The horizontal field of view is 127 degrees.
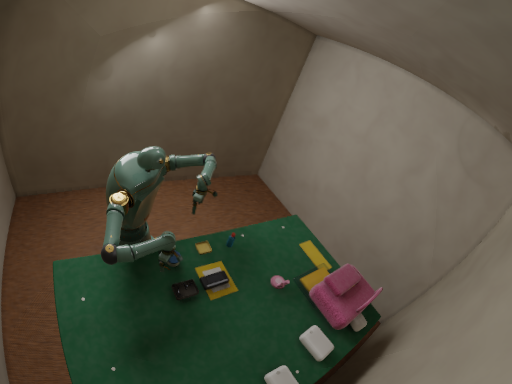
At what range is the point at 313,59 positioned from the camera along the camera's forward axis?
2.614 meters

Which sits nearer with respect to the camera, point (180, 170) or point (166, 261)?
point (166, 261)

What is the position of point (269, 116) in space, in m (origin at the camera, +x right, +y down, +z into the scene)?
(0.189, -1.054, 3.095)

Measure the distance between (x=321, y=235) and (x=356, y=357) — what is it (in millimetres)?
1593

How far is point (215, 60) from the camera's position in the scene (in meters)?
2.147

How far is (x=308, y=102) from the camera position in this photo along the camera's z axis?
2800 millimetres

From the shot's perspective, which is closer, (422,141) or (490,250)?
(490,250)

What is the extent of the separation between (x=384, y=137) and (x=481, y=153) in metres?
1.026

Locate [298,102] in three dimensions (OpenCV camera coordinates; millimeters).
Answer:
(578, -1217, 2934)

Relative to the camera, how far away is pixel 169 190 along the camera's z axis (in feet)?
9.138

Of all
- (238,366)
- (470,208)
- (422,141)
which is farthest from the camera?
(422,141)

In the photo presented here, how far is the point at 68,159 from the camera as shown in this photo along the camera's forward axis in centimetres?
189.9

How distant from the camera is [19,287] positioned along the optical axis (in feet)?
3.602

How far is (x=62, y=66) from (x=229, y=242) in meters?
2.119

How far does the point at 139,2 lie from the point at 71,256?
236.6 cm

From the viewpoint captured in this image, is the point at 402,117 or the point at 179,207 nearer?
the point at 402,117

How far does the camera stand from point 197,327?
0.992 metres

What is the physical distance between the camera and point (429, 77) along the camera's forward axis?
138.8 centimetres

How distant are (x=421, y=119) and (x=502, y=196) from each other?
106.1cm

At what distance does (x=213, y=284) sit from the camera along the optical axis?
118.0 cm

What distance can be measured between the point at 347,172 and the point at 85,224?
2.921m

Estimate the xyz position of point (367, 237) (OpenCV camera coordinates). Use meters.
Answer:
(1.246, 0.509, 2.334)

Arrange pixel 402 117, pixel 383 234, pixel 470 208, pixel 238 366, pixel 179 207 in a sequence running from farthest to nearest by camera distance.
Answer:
pixel 179 207
pixel 383 234
pixel 402 117
pixel 470 208
pixel 238 366
